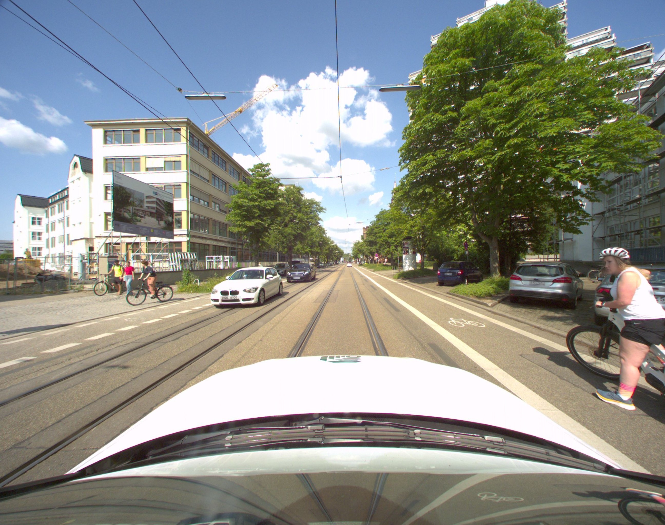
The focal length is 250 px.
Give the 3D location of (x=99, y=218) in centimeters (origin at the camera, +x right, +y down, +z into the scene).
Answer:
(-3285, -583, 3442)

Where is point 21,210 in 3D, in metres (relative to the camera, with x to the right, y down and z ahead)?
(-84.21, -13.28, 66.41)

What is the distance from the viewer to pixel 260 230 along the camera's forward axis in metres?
25.8

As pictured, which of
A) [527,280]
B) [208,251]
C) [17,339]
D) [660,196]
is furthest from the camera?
[208,251]

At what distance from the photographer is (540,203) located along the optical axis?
1473cm

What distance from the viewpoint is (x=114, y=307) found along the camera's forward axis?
9.84 meters

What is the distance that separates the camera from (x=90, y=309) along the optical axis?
370 inches

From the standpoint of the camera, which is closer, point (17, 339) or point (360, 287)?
point (17, 339)

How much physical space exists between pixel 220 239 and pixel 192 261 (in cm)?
2087

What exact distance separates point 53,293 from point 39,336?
11666 millimetres

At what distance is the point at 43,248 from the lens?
67.4m

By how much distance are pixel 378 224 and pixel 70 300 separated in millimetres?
39078

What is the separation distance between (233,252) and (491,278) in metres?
48.9

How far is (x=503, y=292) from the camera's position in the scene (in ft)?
37.3

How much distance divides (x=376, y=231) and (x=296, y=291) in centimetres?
3180

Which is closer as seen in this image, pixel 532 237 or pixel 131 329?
pixel 131 329

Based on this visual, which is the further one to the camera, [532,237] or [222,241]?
[222,241]

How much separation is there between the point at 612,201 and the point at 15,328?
3580 cm

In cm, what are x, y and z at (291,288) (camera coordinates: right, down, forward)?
(-276, 164, 1502)

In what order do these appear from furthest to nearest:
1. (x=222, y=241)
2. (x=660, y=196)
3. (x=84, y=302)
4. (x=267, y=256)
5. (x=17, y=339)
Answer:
(x=267, y=256), (x=222, y=241), (x=660, y=196), (x=84, y=302), (x=17, y=339)

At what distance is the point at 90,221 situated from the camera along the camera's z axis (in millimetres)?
42476

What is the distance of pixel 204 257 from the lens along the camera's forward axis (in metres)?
38.5

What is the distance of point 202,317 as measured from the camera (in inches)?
281
